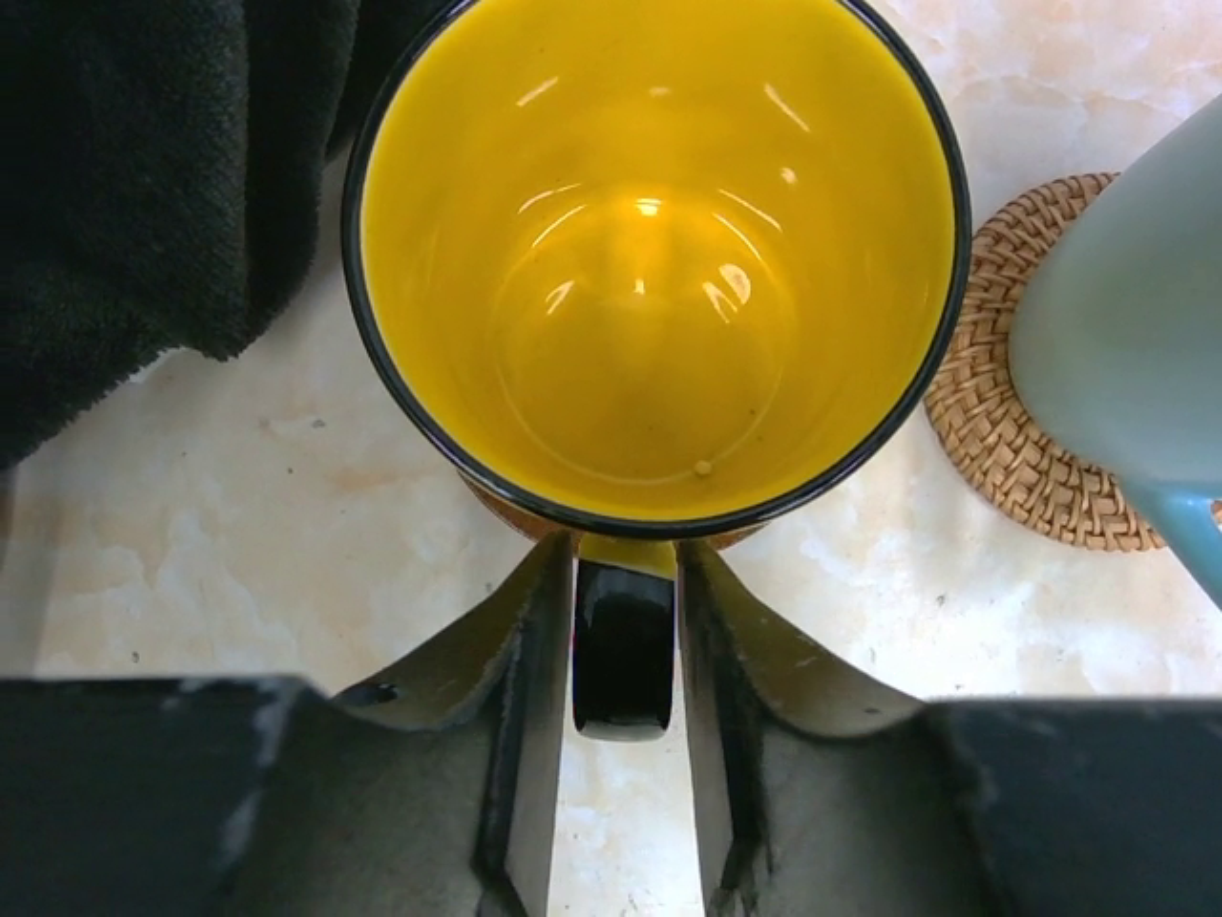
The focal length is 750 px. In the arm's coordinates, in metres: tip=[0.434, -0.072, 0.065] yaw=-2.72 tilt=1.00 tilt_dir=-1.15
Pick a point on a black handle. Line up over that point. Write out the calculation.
Black handle: pixel (625, 650)
Spot straight below the gripper: (625, 555)
Offset right in the image ≈ 0.001 m
Offset up in the image ≈ -0.013 m
Image right, in the arm's axes = (cos(yaw), sin(yaw)) = (cos(-2.72), sin(-2.72)) = (-0.912, -0.409)
Image up, in the arm's axes = (-sin(yaw), cos(yaw)) = (0.409, -0.912)
Move = offset right · image right + offset up · image up = 0.001 · (-0.912, -0.409) + (-0.013) · (0.409, -0.912) = (-0.006, 0.011) m
New position = tip + move = (0.434, -0.072) + (-0.006, 0.011) = (0.428, -0.061) m
Length of the move = √((-0.006)² + 0.011²) = 0.013 m
Lined up to begin with (within 0.02 m)? 0.013 < 0.02, so yes
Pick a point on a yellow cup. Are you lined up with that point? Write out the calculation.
Yellow cup: pixel (650, 249)
Spot straight below the gripper: (625, 555)
Offset right in the image ≈ 0.005 m
Offset up in the image ≈ 0.072 m
Image right, in the arm's axes = (cos(yaw), sin(yaw)) = (cos(-2.72), sin(-2.72)) = (-0.912, -0.409)
Image up, in the arm's axes = (-sin(yaw), cos(yaw)) = (0.409, -0.912)
Move = offset right · image right + offset up · image up = 0.005 · (-0.912, -0.409) + 0.072 · (0.409, -0.912) = (0.025, -0.068) m
New position = tip + move = (0.434, -0.072) + (0.025, -0.068) = (0.459, -0.140) m
Length of the move = √(0.025² + (-0.068)²) = 0.072 m
Lined up (within 0.02 m)? 0.072 ≥ 0.02, so no
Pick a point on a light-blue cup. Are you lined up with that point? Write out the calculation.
Light-blue cup: pixel (1137, 325)
Spot straight below the gripper: (625, 555)
Offset right in the image ≈ 0.093 m
Offset up in the image ≈ 0.042 m
Image right, in the arm's axes = (cos(yaw), sin(yaw)) = (cos(-2.72), sin(-2.72)) = (-0.912, -0.409)
Image up, in the arm's axes = (-sin(yaw), cos(yaw)) = (0.409, -0.912)
Move = offset right · image right + offset up · image up = 0.093 · (-0.912, -0.409) + 0.042 · (0.409, -0.912) = (-0.068, -0.076) m
New position = tip + move = (0.434, -0.072) + (-0.068, -0.076) = (0.366, -0.148) m
Length of the move = √((-0.068)² + (-0.076)²) = 0.102 m
Lined up (within 0.02 m)? 0.102 ≥ 0.02, so no
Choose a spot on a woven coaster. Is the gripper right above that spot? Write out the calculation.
Woven coaster: pixel (1012, 440)
Spot straight below the gripper: (625, 555)
Offset right in the image ≈ 0.097 m
Offset up in the image ≈ 0.029 m
Image right, in the arm's axes = (cos(yaw), sin(yaw)) = (cos(-2.72), sin(-2.72)) = (-0.912, -0.409)
Image up, in the arm's axes = (-sin(yaw), cos(yaw)) = (0.409, -0.912)
Move = offset right · image right + offset up · image up = 0.097 · (-0.912, -0.409) + 0.029 · (0.409, -0.912) = (-0.077, -0.066) m
New position = tip + move = (0.434, -0.072) + (-0.077, -0.066) = (0.357, -0.138) m
Length of the move = √((-0.077)² + (-0.066)²) = 0.101 m
Lined up (within 0.02 m)? 0.101 ≥ 0.02, so no
